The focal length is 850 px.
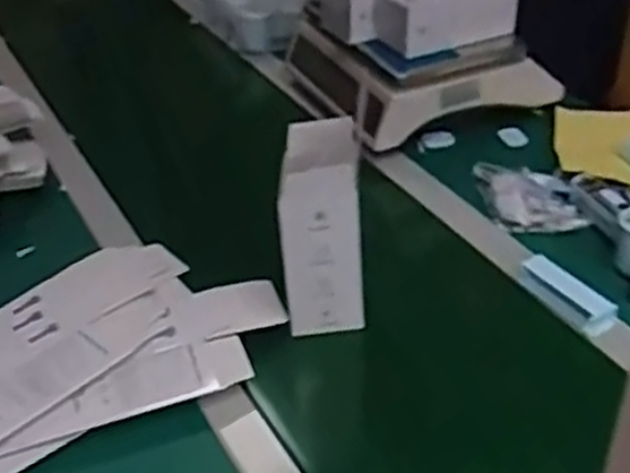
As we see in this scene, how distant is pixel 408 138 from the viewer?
104.7 cm

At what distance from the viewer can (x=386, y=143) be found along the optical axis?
1.03 metres

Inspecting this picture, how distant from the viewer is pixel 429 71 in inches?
39.60

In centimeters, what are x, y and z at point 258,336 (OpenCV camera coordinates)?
(-5.4, 9.6, 81.3)

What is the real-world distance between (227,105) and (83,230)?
21.31 inches

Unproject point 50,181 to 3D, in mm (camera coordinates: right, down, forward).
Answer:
(-317, -66, 1021)

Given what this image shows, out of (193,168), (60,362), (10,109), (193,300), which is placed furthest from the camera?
(193,168)

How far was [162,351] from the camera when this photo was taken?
2.542 ft

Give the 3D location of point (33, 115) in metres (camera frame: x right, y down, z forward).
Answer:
(-0.341, -0.146, 1.029)

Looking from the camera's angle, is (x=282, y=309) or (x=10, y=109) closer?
(x=282, y=309)

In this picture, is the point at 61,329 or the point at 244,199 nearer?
the point at 61,329

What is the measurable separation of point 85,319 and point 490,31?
614 millimetres

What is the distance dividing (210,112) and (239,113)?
2.14 inches

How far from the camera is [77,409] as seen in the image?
72.8cm

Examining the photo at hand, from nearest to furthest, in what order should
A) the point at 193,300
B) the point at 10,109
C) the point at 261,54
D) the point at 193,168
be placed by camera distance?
the point at 193,300 → the point at 10,109 → the point at 261,54 → the point at 193,168

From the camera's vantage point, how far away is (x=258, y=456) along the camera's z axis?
76.8 centimetres

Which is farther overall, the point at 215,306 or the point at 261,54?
the point at 261,54

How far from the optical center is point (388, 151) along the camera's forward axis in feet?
3.43

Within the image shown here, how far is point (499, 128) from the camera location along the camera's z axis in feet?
3.60

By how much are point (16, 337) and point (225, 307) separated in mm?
196

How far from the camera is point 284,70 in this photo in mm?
1258

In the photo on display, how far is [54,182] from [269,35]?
432mm

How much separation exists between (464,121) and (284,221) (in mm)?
445
